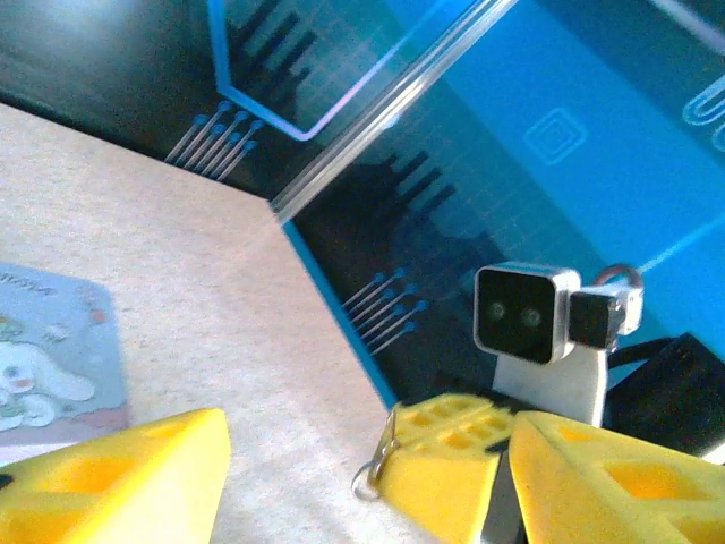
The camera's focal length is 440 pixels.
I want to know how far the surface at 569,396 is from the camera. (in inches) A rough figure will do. about 8 in
